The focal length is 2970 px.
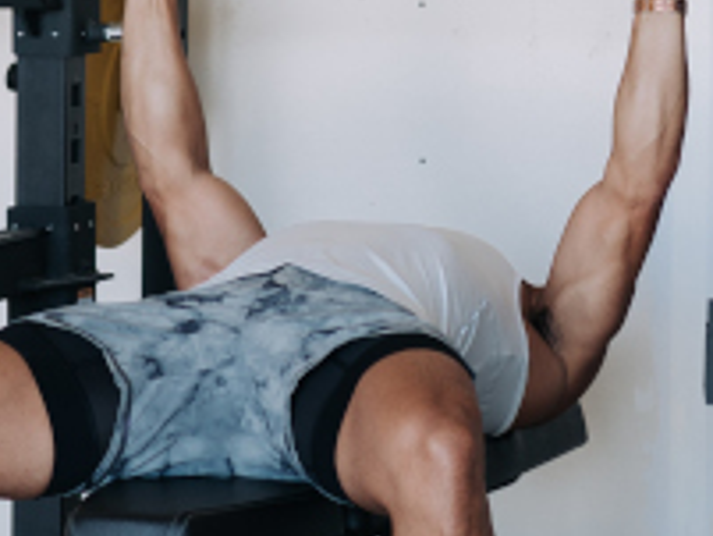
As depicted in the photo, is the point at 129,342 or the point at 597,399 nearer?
the point at 129,342

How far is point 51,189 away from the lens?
11.2 ft

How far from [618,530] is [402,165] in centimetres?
56

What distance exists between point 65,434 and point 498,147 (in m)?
1.16

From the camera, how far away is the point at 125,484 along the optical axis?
282 cm

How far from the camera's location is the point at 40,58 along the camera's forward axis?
3.39m

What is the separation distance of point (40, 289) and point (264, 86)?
2.38ft

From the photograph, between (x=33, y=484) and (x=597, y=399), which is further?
(x=597, y=399)

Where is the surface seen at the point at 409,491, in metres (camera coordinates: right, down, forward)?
(0.05, 0.21, 2.76)

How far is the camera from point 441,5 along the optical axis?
3.90 meters

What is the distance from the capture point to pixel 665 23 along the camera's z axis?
3108mm

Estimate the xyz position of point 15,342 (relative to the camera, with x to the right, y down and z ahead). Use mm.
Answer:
(-339, 74, 2975)

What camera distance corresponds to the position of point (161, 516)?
2594mm

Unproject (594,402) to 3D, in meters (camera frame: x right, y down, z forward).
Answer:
(0.31, 0.18, 3.91)

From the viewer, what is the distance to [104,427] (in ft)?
9.48

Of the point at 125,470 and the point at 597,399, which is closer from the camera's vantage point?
the point at 125,470

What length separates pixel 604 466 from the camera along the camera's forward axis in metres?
3.90

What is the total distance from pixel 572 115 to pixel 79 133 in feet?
2.39

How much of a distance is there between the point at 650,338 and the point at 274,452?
3.54 feet

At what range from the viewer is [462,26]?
12.8 ft

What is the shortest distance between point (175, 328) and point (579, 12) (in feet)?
3.45
